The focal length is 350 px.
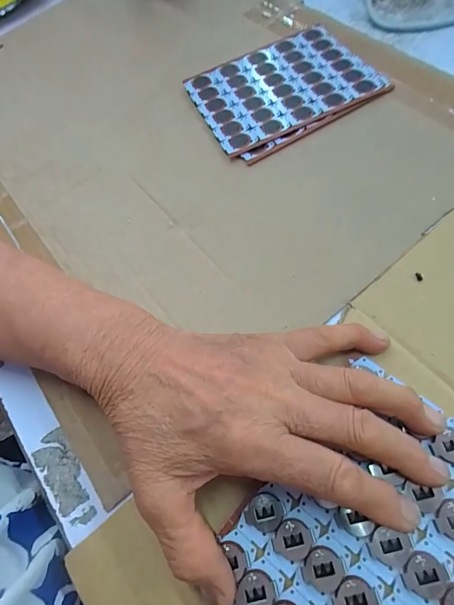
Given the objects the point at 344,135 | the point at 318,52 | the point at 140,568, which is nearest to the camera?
the point at 140,568

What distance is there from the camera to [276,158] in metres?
0.299

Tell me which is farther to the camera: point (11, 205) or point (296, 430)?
point (11, 205)

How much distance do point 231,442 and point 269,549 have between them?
7.4 centimetres

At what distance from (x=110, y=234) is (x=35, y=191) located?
0.089 metres

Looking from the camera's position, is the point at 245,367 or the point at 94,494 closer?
the point at 245,367

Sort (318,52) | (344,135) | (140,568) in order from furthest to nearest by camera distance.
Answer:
(318,52)
(344,135)
(140,568)

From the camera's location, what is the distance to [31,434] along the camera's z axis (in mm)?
227

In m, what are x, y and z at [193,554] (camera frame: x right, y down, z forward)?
(-0.015, 0.115, 0.160)

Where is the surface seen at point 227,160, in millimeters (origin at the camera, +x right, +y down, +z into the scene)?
(0, -122, 301)

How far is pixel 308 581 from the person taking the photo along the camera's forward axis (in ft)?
0.564

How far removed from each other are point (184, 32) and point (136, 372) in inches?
17.71

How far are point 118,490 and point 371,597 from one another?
0.141m

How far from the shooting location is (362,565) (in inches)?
6.82

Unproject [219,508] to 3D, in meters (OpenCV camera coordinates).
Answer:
(-0.004, 0.113, 0.193)

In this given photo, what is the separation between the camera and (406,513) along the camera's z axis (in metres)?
0.167

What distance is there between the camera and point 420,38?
0.348m

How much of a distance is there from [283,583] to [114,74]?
496 mm

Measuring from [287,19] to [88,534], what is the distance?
531 mm

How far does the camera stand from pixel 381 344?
0.692 feet

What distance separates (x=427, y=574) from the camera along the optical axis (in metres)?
0.165

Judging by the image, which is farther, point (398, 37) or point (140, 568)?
point (398, 37)

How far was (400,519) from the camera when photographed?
0.543ft
